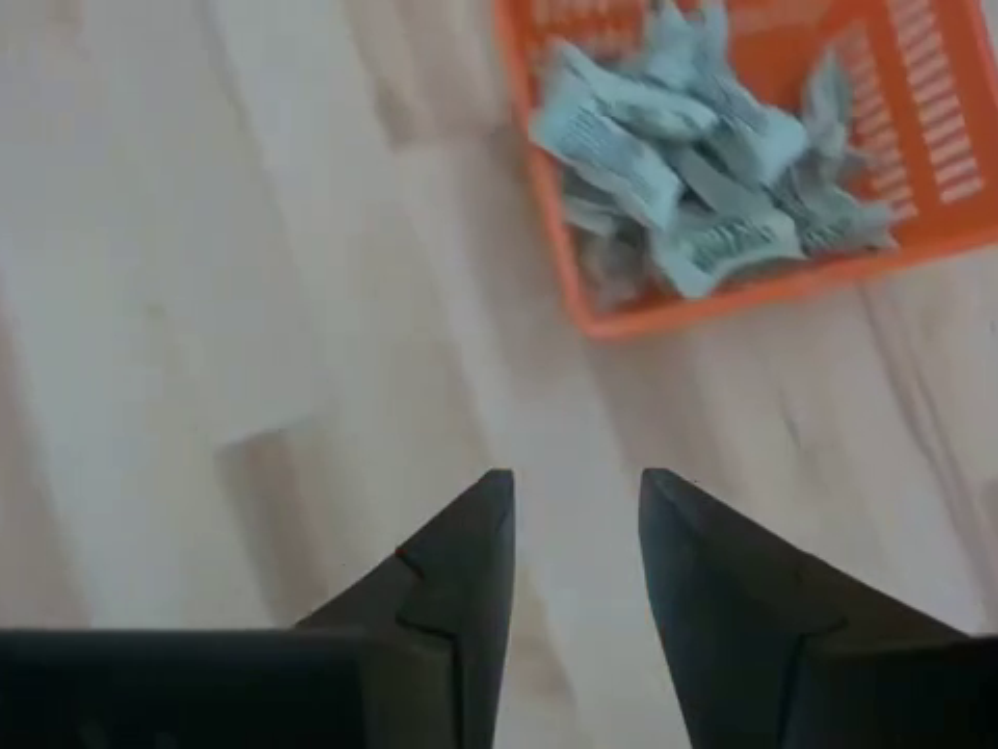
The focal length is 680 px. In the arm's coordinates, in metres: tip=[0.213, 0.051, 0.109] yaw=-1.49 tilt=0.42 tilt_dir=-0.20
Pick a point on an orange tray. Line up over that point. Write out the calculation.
Orange tray: pixel (934, 125)
Where the gripper would land: (498, 447)
Offset right in the image ≈ 0.145 m
Offset up in the image ≈ 0.111 m
Image right, in the arm's axes = (cos(yaw), sin(yaw)) = (cos(-1.49), sin(-1.49)) = (0.081, -0.997)
Image up, in the arm's axes = (-sin(yaw), cos(yaw)) = (0.997, 0.081)
Move = offset right * image right + offset up * image up = 0.145 * (0.081, -0.997) + 0.111 * (0.997, 0.081) = (0.122, -0.136) m
Goal = tip + move = (0.213, 0.051) + (0.122, -0.136) = (0.335, -0.085) m
Length of the move = sqrt(0.122^2 + (-0.136)^2) = 0.183 m
Already lined up (within 0.02 m)? 0.183 >= 0.02, so no
